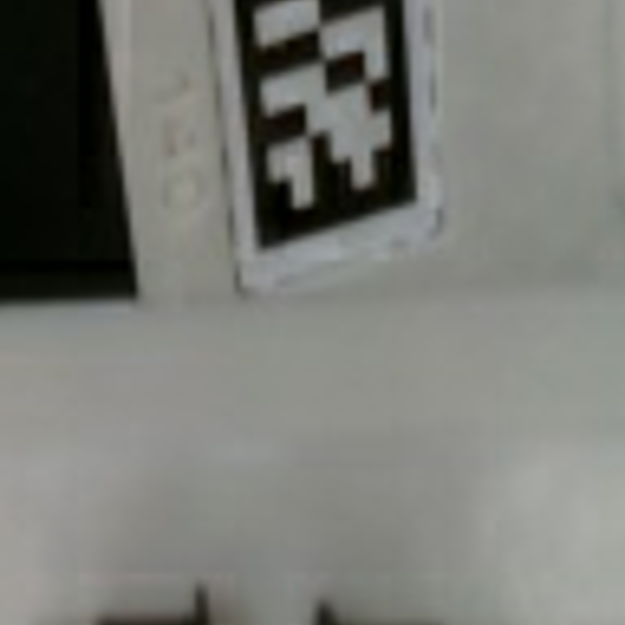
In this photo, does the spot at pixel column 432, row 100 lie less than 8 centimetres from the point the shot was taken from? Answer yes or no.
No
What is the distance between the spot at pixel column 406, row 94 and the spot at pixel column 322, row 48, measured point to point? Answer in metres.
Looks like 0.011 metres.
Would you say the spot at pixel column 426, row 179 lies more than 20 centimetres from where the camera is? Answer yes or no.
No
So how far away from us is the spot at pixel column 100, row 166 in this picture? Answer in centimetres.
Around 13.4 centimetres.
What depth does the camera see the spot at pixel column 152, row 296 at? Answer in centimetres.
Around 12.7 centimetres.
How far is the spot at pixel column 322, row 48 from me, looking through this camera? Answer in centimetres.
I'd say 12.2 centimetres.
